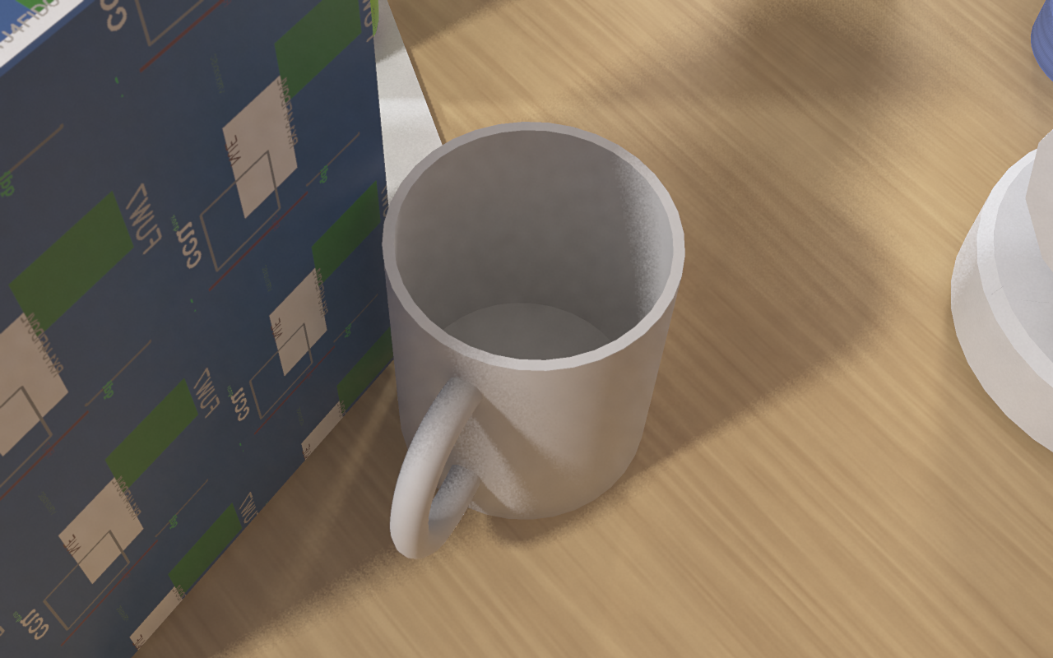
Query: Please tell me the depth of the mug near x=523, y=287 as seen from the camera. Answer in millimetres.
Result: Its depth is about 429 millimetres.
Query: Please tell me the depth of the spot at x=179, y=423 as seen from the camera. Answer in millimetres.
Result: Its depth is about 323 millimetres.
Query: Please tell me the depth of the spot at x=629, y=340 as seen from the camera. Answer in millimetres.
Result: Its depth is about 328 millimetres.
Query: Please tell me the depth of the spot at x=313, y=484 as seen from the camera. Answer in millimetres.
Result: Its depth is about 405 millimetres.
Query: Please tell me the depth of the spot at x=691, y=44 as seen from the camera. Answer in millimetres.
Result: Its depth is about 506 millimetres.
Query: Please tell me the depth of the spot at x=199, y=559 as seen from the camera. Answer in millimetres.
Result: Its depth is about 377 millimetres.
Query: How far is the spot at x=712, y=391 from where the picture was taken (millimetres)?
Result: I'd estimate 427 millimetres.
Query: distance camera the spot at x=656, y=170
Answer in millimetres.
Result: Roughly 473 millimetres.
